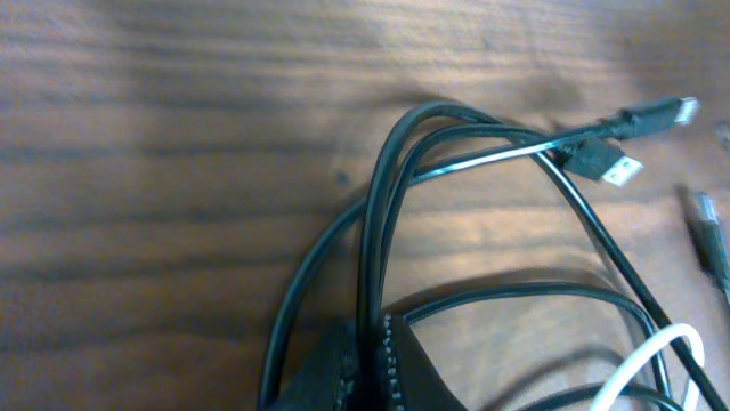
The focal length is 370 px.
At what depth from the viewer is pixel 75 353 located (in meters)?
0.077

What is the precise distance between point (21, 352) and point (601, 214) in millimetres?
186

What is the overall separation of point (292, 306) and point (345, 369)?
25 millimetres

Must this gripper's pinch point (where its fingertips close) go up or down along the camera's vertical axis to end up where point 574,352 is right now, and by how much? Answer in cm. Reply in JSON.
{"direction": "down", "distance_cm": 1.9}

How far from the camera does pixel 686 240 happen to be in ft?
0.569

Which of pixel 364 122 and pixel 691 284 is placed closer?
pixel 364 122

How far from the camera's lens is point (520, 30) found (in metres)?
0.151

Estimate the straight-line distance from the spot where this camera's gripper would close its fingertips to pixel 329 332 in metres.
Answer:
0.017

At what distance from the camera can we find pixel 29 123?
0.081 metres

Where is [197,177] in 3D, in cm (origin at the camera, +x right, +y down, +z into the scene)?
(-4.3, -0.7, 9.3)

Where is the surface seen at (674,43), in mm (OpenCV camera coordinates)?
(168, -88, 200)

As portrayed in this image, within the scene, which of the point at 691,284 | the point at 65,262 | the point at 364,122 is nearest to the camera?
the point at 65,262

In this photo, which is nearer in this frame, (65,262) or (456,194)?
(65,262)

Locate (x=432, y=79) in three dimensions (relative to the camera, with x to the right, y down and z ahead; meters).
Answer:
(0.023, -0.044, 0.128)

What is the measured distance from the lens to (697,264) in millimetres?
174

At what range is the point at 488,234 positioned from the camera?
0.412 ft

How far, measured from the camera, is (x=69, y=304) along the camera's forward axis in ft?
0.257

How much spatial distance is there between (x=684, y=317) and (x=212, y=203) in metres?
0.200

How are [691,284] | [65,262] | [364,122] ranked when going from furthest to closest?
1. [691,284]
2. [364,122]
3. [65,262]

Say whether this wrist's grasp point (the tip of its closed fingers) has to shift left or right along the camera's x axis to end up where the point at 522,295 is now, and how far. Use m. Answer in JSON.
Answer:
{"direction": "right", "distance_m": 0.052}

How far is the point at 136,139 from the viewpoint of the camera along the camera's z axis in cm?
8.9

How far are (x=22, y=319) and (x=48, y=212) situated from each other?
0.87 inches

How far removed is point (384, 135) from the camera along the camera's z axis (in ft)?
0.383

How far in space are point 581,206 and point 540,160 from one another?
25 mm

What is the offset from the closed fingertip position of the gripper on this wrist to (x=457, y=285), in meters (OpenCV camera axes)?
(0.029, -0.009, 0.021)

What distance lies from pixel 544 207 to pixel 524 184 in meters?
0.012

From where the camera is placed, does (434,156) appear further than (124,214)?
Yes
